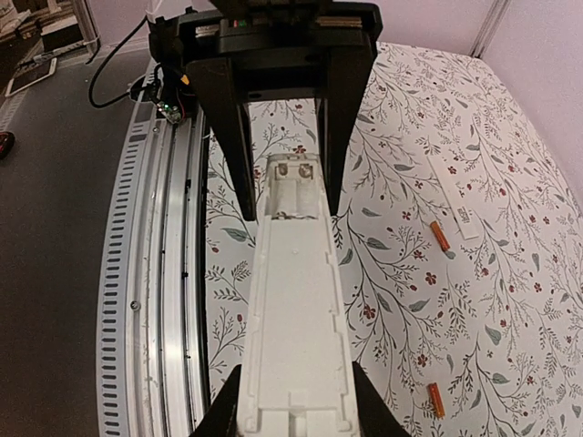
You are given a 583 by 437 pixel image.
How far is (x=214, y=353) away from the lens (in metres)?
0.30

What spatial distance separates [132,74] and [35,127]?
0.740 feet

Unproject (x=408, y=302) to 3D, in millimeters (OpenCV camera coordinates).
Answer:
(140, 104, 348)

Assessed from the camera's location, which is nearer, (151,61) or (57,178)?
(57,178)

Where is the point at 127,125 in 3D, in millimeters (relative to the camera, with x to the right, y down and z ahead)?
(-275, -153, 454)

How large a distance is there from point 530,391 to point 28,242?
73.8 centimetres

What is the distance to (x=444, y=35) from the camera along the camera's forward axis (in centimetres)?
67.5

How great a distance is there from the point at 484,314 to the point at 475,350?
5.0cm

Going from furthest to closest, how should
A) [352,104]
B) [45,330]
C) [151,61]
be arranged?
[151,61] > [45,330] > [352,104]

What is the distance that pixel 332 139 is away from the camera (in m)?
0.14

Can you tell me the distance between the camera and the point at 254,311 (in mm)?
87

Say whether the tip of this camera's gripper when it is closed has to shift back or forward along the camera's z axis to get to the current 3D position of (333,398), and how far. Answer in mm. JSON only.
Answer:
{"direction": "back", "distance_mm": 28}

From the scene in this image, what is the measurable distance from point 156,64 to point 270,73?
0.52 metres

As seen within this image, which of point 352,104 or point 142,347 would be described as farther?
point 142,347

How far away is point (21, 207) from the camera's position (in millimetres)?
364

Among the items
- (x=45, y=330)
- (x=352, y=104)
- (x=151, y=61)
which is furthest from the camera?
(x=151, y=61)

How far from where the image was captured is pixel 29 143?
42.6 centimetres

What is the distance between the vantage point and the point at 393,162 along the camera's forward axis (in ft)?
1.48

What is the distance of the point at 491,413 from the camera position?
27.8 centimetres

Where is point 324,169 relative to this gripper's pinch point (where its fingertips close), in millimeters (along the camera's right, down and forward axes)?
(15, -76, 59)

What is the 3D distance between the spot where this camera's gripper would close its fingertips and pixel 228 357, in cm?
24.3

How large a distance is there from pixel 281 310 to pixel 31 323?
40.7 cm

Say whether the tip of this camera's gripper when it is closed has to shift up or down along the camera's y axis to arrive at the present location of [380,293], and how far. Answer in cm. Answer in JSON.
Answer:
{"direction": "down", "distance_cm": 3.9}

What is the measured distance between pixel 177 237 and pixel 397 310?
0.924 feet

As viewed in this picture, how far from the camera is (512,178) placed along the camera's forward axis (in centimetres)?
46.4

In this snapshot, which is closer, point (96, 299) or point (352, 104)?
point (352, 104)

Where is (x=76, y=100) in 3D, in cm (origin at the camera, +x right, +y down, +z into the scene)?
(-42.6, -22.9, 48.2)
